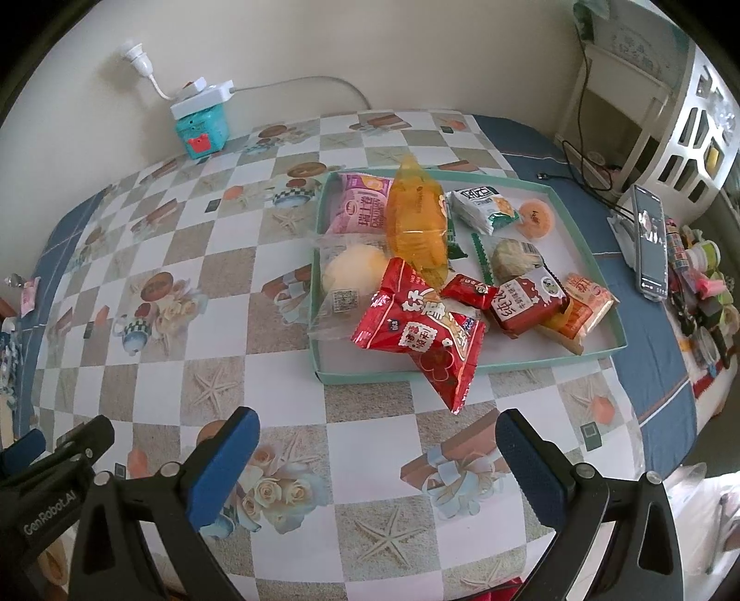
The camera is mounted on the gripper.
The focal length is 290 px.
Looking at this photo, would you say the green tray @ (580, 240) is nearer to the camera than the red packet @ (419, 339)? no
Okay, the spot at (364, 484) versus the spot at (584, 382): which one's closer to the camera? the spot at (364, 484)
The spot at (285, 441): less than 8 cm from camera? no
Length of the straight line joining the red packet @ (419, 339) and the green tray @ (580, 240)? approximately 26 cm
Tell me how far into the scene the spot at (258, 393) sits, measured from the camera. approximately 21 cm
